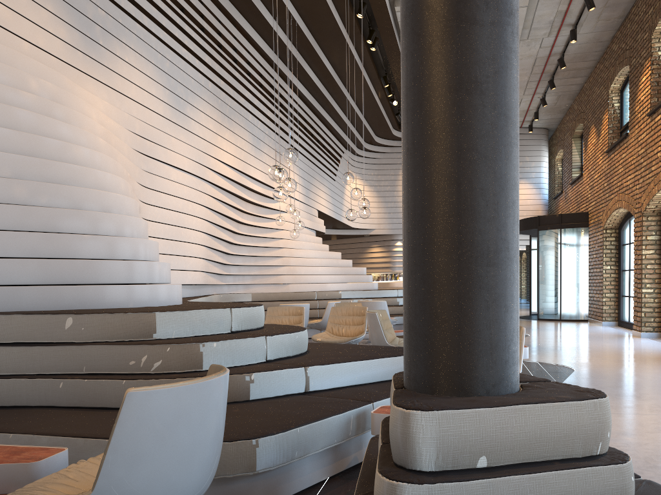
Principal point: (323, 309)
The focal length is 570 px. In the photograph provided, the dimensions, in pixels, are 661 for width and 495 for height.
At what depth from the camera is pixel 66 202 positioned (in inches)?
160

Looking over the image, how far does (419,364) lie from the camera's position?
1798 millimetres

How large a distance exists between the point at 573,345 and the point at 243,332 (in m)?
6.97

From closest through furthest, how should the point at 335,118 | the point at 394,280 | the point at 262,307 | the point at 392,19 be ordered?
the point at 262,307 → the point at 392,19 → the point at 335,118 → the point at 394,280

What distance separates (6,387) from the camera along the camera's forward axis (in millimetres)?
3243

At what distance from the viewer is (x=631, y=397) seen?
200 inches

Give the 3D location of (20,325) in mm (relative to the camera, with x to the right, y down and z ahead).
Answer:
(-1771, 95, 3327)

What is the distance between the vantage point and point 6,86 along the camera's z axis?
13.4ft

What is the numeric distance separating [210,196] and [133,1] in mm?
2631

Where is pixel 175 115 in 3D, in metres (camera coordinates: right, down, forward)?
(-1.82, -2.37, 6.98)

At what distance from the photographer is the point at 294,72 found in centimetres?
1166

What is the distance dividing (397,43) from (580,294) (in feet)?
25.2

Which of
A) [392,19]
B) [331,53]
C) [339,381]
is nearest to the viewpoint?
[339,381]

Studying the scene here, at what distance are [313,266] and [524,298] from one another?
2069 centimetres

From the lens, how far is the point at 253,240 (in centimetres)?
1076

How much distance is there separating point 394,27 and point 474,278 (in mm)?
10705

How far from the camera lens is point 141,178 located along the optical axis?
614 centimetres

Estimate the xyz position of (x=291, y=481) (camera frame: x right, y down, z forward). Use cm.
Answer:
(-16, 85, 281)

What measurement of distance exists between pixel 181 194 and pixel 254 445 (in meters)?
5.20

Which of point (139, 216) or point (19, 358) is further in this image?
point (139, 216)

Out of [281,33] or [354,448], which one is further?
[281,33]

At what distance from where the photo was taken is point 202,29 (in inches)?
316

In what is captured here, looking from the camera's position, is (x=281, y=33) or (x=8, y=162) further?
(x=281, y=33)
